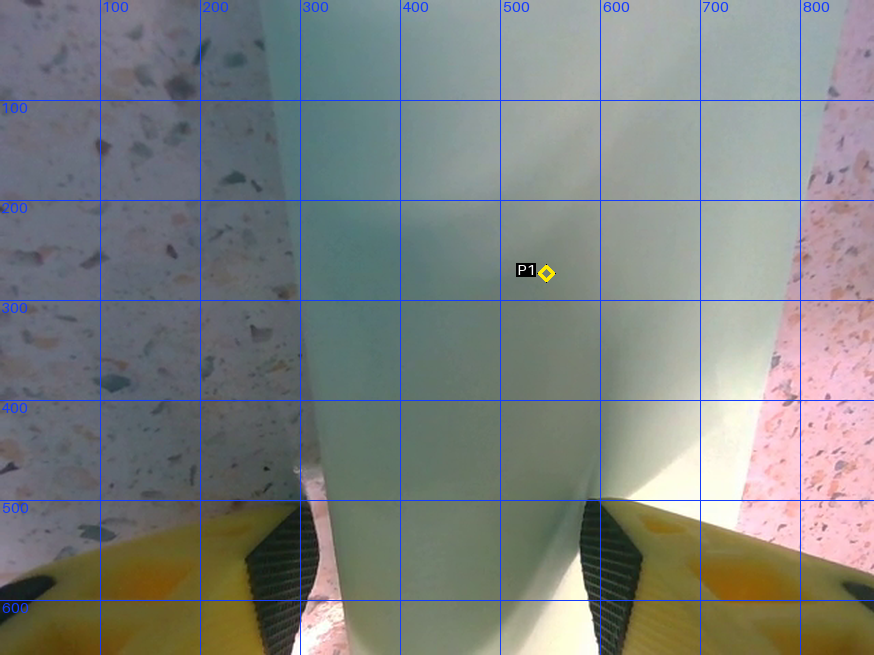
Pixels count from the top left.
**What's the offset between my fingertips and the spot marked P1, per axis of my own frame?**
Roughly 0.6 in to the right, 1.7 in up and 0.5 in forward.

